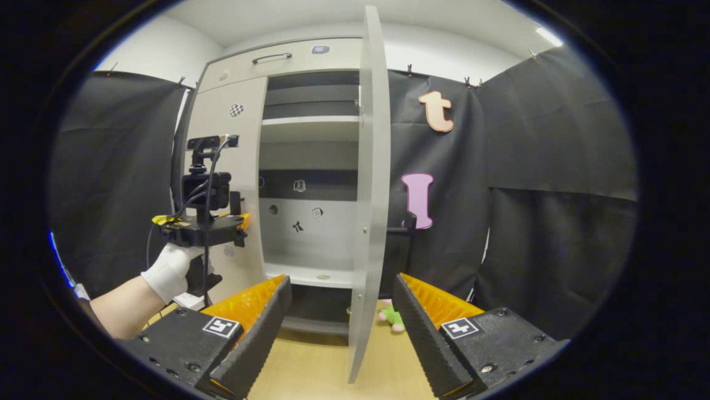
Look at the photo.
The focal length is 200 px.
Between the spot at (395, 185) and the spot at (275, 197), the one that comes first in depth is the spot at (275, 197).
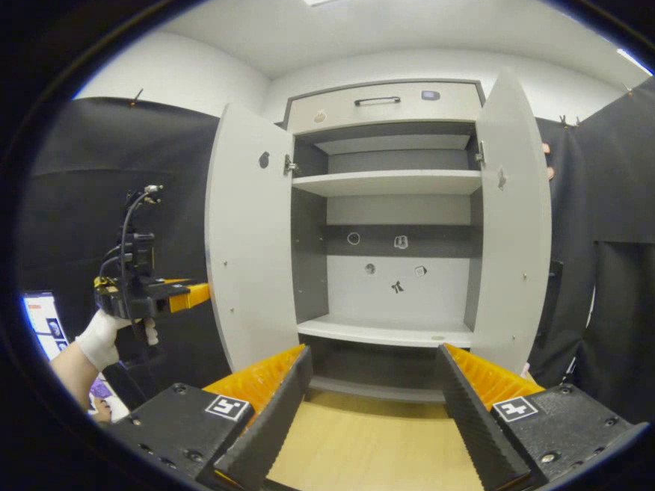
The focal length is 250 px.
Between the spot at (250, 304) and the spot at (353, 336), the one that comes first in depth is the spot at (250, 304).
